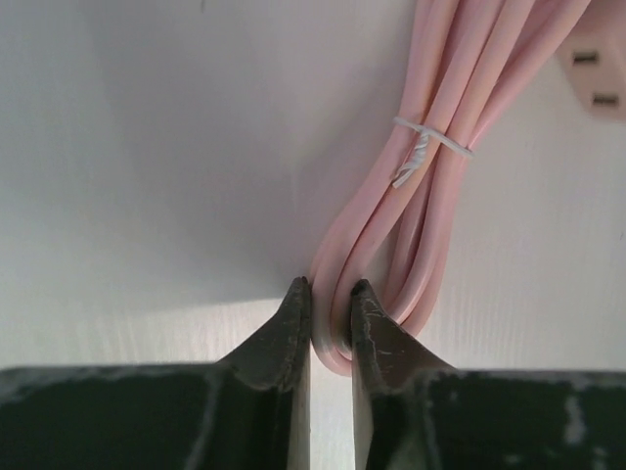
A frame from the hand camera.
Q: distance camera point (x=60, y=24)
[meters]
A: Approximately 0.111 m.
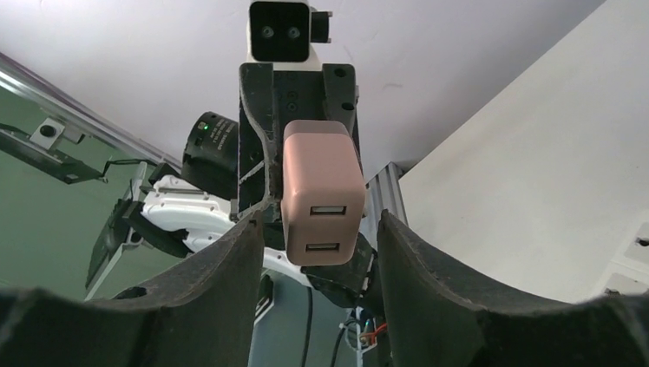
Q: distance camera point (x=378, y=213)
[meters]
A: Approximately 0.705 m.
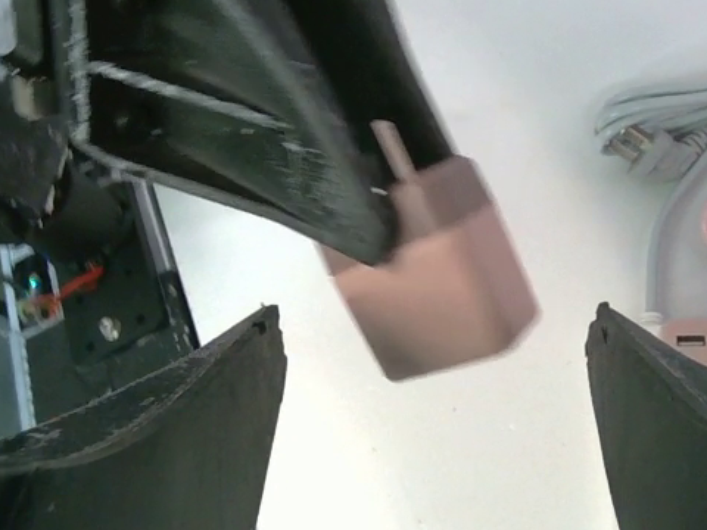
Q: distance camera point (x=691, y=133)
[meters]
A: Approximately 0.370 m.
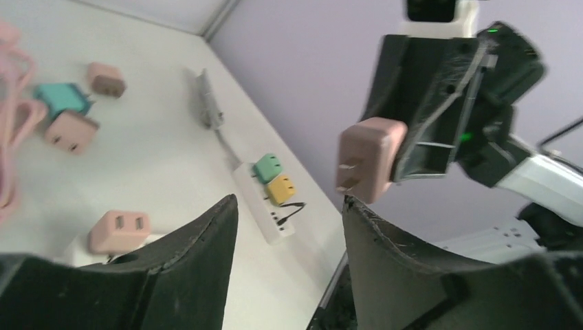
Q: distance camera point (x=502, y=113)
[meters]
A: Approximately 0.286 m.
